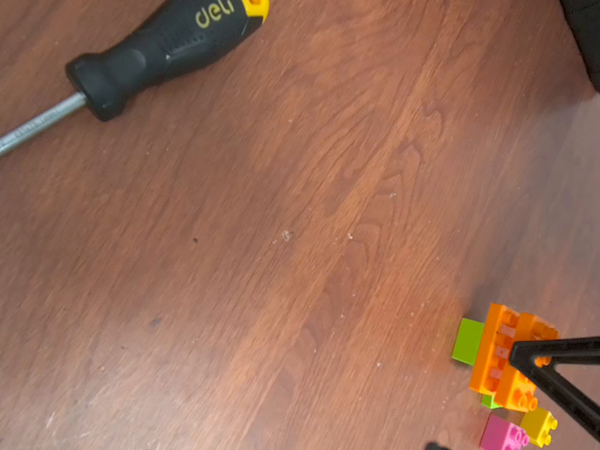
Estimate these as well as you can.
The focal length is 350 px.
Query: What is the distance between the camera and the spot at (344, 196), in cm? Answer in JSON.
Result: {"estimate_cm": 21.8}
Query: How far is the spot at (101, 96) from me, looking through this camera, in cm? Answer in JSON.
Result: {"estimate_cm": 13.4}
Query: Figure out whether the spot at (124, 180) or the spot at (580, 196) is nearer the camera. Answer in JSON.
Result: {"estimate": "spot at (124, 180)"}
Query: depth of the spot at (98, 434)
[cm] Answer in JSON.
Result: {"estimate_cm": 15.1}
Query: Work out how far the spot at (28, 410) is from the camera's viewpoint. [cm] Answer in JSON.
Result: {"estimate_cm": 13.8}
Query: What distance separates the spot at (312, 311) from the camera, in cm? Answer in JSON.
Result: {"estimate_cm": 20.8}
